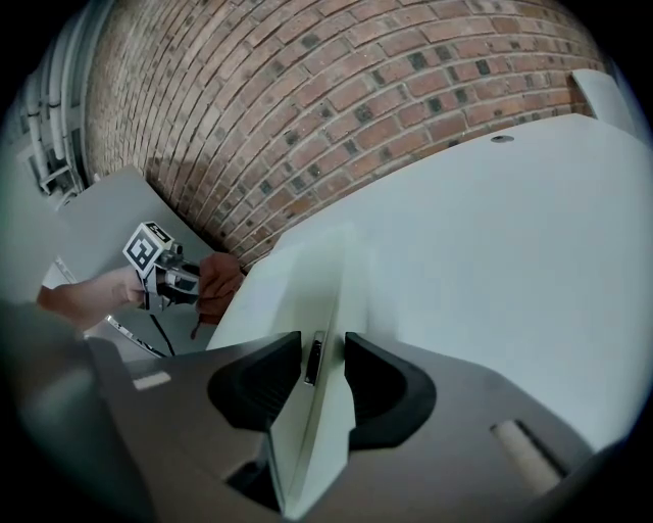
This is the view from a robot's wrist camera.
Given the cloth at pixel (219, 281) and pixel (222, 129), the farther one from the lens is pixel (222, 129).
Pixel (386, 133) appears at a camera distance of 311 millimeters.
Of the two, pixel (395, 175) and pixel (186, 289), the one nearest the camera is pixel (186, 289).
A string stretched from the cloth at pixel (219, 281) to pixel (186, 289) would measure 64 millimeters.
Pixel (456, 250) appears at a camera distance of 138 millimeters.
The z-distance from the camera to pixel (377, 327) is 145 millimeters.
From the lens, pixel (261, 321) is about 147 millimeters away.
